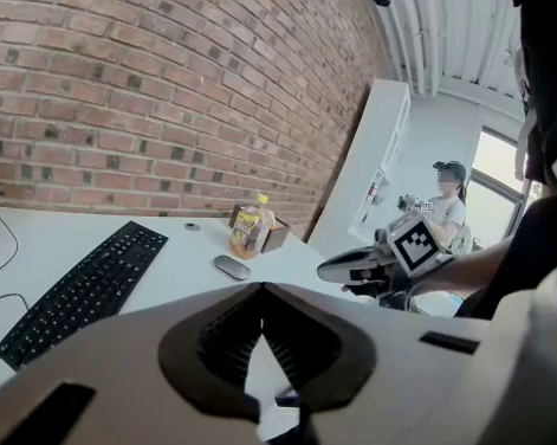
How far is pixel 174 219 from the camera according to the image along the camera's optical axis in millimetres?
581

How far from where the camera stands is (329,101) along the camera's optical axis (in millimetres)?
890

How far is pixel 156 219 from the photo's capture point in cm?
53.2

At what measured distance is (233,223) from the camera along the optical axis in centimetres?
70.0

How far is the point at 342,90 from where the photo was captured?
0.922m

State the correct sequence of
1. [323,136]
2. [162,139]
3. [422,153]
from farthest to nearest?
[422,153]
[323,136]
[162,139]

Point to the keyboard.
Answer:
(79,292)

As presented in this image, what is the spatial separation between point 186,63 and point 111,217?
1.749 ft

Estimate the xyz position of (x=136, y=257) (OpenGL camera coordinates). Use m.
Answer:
(-0.320, -0.090, -0.339)

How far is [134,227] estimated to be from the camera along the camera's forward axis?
40.5 cm

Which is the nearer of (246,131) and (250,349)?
(250,349)

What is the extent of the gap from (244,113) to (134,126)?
15.36 inches

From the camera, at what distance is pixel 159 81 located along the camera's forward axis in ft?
1.118

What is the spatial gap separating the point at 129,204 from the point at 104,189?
9.4 centimetres

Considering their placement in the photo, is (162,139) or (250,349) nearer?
(250,349)

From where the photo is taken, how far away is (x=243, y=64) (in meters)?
0.472

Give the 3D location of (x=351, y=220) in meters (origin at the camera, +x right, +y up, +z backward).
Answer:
(0.526, 0.005, -1.253)

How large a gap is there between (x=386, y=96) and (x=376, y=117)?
0.605 feet
